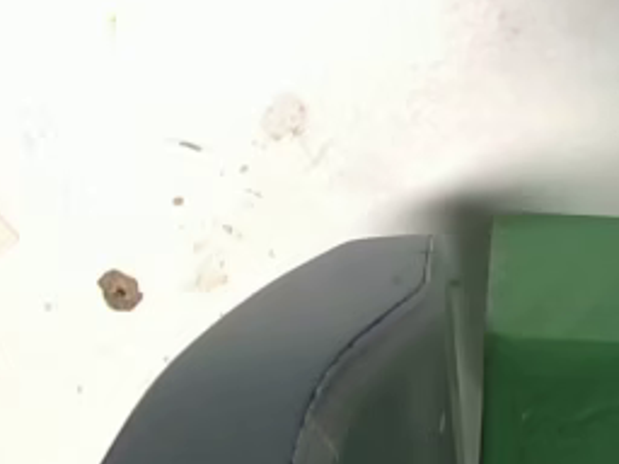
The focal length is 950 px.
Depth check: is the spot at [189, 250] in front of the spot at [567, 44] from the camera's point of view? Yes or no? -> No.
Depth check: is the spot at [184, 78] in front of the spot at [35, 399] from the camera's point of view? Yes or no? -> Yes.
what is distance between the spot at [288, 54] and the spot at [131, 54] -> Looks like 2.5 centimetres.
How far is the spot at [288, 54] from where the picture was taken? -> Roughly 15.2 centimetres from the viewpoint.
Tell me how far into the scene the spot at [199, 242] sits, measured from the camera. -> About 17.0 centimetres from the camera.
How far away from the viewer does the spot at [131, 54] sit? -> Looks like 15.7 centimetres.
